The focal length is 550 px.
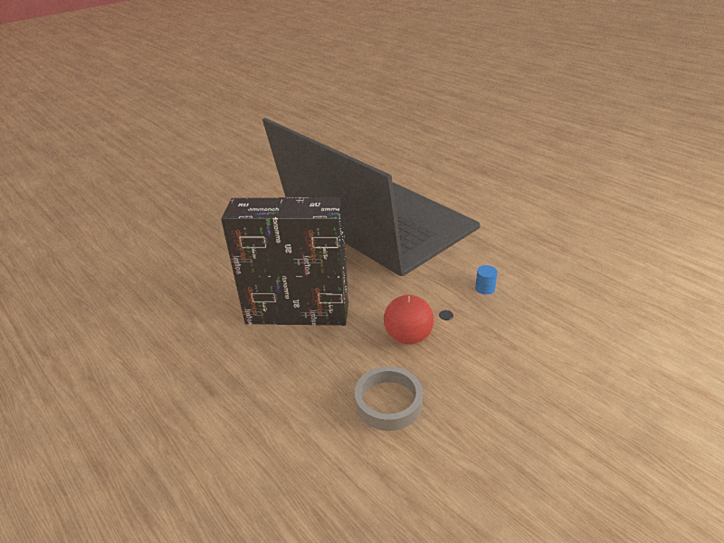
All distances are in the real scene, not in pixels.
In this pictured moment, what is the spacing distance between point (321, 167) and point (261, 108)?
80.9cm

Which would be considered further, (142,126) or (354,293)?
(142,126)

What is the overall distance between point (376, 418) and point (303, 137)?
51.8 centimetres

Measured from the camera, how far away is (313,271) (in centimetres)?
84.4

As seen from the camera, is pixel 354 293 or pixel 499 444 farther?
pixel 354 293

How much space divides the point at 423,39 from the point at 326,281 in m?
1.71

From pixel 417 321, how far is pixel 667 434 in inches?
14.15

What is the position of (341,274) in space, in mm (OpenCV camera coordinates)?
(-31, 5, 844)

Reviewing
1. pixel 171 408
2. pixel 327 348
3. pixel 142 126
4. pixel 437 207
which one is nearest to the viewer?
pixel 171 408

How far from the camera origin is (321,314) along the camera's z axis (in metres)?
0.90

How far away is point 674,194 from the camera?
1.20 m

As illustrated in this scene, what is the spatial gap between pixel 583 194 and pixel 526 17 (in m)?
1.57

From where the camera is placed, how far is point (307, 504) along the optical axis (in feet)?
2.17

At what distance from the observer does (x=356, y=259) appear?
3.461 ft

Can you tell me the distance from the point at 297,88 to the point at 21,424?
1.36m

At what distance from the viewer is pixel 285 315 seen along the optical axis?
0.90 meters

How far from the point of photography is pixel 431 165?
1.35 meters

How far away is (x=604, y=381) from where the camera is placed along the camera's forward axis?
2.607ft

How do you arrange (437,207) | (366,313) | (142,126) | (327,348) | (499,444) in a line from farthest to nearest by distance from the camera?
(142,126) > (437,207) > (366,313) > (327,348) > (499,444)

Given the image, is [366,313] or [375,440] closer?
[375,440]

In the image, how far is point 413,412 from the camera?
2.416 ft

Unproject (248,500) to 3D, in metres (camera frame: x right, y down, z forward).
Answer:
(-0.138, 0.277, 0.670)

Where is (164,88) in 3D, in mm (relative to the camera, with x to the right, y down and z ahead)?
(-674, -625, 1883)
